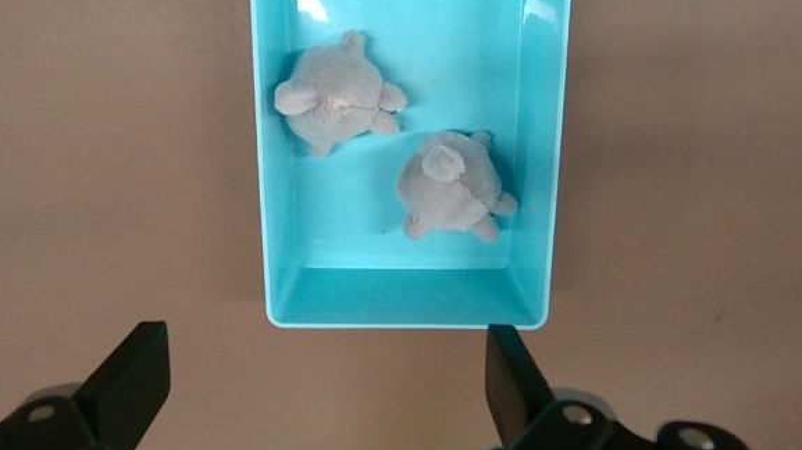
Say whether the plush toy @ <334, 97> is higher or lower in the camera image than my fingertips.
higher
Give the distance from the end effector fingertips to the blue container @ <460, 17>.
around 405 millimeters
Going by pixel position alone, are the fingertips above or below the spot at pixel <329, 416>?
above
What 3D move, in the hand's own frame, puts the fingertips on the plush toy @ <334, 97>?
left: 13 millimeters, then up: 82 millimeters, then forward: 296 millimeters
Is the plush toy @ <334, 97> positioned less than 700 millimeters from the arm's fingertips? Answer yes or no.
yes
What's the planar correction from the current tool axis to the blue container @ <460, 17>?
right: 103 millimeters, then up: 158 millimeters
